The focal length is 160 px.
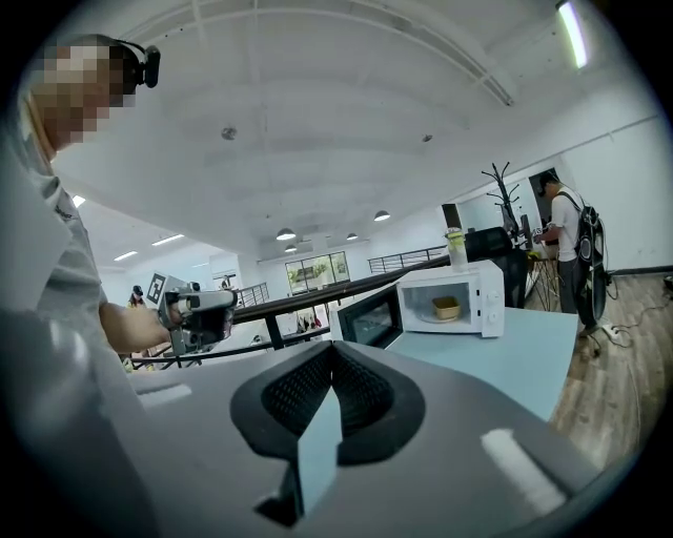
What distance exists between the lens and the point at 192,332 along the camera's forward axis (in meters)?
0.23

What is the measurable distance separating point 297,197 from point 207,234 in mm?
3027

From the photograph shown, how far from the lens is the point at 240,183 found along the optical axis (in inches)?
138.77

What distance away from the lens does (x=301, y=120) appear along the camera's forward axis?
2267mm

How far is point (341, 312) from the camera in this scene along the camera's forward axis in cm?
48.2

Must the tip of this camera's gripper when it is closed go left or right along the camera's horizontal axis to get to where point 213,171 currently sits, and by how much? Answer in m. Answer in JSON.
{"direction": "left", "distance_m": 2.616}

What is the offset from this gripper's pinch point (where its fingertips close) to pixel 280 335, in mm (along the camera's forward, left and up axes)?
(749, 295, -367)

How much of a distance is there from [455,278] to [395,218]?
20.871ft

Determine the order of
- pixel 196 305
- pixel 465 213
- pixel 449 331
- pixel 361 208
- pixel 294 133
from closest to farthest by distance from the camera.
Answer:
1. pixel 196 305
2. pixel 449 331
3. pixel 294 133
4. pixel 465 213
5. pixel 361 208

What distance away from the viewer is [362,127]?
8.833 feet

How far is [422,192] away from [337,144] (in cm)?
321.0

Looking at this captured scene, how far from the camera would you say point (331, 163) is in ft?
12.42

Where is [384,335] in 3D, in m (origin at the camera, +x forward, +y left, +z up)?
(0.624, -0.221, -0.307)

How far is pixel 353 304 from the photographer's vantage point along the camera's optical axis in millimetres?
519

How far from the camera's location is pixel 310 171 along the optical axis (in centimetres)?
393.1

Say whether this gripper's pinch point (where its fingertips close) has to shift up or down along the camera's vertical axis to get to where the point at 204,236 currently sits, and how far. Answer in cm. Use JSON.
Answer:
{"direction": "up", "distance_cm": 62.5}

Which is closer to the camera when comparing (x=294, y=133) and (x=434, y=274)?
(x=434, y=274)

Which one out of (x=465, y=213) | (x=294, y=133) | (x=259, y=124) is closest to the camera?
(x=259, y=124)

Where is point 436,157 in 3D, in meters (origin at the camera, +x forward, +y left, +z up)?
(3.570, -2.997, 3.054)

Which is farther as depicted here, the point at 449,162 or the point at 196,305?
the point at 449,162

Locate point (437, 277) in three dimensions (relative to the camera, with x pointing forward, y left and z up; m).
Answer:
(0.604, -0.450, -0.061)

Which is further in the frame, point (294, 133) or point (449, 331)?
point (294, 133)

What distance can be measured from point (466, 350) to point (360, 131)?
3.95 meters

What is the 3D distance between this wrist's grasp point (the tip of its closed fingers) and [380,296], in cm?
56.0

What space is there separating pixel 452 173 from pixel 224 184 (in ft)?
19.56

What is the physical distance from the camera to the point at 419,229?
215.83 inches

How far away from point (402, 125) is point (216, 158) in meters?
4.00
